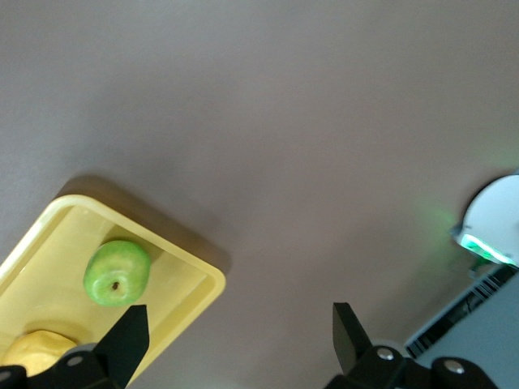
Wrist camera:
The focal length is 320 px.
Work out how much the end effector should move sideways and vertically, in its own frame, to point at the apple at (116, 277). left 6.4 inches, down 2.5 inches
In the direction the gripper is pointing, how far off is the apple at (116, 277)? approx. 8.3 inches
